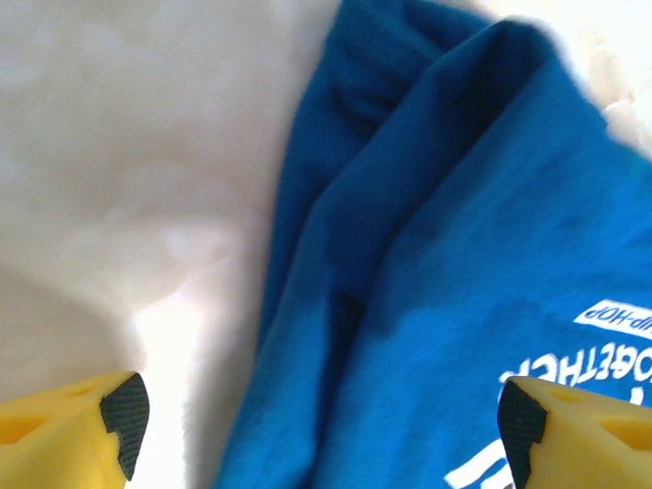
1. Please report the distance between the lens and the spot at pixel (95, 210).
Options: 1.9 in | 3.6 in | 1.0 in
3.6 in
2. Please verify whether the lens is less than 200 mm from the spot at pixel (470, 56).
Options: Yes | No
Yes
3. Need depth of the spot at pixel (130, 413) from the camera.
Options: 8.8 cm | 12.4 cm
8.8 cm
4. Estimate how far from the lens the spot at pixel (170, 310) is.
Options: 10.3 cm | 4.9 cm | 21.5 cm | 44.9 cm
10.3 cm
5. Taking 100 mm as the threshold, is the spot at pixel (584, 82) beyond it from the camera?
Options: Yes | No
Yes
